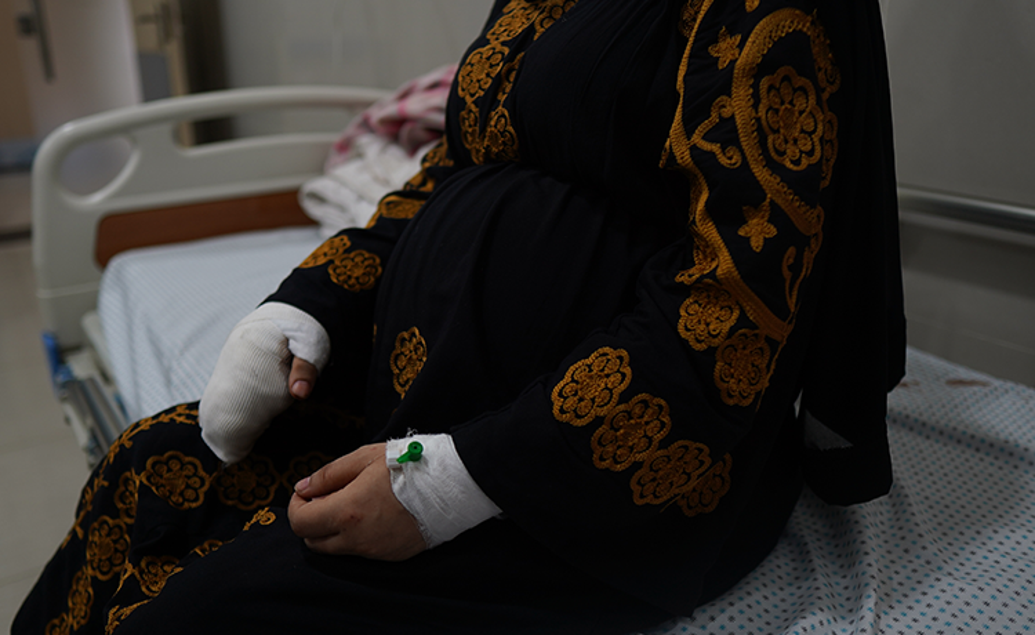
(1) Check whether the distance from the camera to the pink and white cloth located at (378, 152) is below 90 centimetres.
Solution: no
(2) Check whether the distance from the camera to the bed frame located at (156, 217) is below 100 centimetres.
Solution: no
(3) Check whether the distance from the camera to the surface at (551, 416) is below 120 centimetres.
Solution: yes
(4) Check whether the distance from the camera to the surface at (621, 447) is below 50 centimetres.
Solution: no
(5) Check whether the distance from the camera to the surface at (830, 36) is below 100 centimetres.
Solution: yes
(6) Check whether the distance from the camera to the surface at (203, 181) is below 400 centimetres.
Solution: yes
